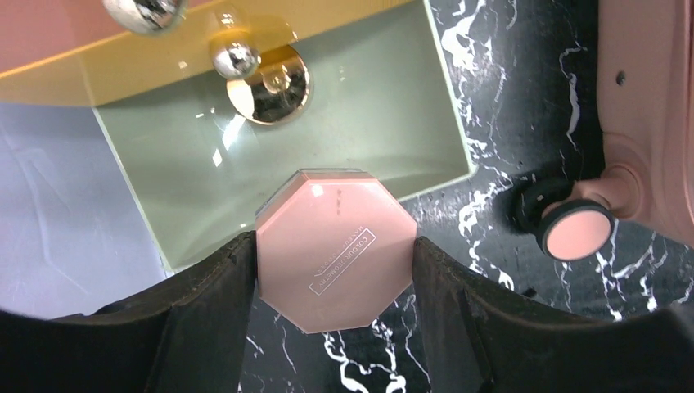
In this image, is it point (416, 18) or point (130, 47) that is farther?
point (416, 18)

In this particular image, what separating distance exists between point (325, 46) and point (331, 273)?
0.20m

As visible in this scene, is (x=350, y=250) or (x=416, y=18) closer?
(x=350, y=250)

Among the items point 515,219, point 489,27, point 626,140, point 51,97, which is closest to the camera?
point 51,97

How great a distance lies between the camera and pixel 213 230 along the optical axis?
27.3 centimetres

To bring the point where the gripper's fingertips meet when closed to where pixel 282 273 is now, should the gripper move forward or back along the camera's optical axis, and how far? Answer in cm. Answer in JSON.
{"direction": "back", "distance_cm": 1.8}

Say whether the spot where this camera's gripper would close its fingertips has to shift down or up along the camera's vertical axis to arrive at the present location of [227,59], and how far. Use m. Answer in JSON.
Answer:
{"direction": "up", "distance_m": 0.082}

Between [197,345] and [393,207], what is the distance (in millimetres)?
77

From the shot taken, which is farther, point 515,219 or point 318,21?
point 515,219

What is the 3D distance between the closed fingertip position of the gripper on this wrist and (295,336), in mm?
236

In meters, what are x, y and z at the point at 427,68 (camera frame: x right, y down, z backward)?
(0.054, -0.082, -0.219)

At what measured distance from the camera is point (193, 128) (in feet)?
0.89

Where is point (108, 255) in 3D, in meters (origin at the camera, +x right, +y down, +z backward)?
(-0.198, 0.048, -0.299)

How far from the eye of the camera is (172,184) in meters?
0.26

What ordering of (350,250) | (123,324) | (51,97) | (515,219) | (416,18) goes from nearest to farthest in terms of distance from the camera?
(123,324), (350,250), (51,97), (416,18), (515,219)

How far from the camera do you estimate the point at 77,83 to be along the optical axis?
0.17 meters

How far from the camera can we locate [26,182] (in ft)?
0.80

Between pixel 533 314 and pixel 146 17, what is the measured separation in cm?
11.9

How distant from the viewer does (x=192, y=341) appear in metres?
0.08

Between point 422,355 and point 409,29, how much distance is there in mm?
295

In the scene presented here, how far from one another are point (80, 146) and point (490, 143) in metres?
0.34

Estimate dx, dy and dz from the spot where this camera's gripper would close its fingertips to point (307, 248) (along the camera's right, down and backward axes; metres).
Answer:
(-0.010, 0.000, 0.020)

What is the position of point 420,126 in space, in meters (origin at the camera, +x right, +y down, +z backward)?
(0.056, -0.051, -0.248)

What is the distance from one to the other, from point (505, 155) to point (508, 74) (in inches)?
2.65

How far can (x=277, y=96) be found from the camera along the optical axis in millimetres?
254

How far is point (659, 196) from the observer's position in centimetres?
21.9

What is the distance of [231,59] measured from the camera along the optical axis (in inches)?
6.31
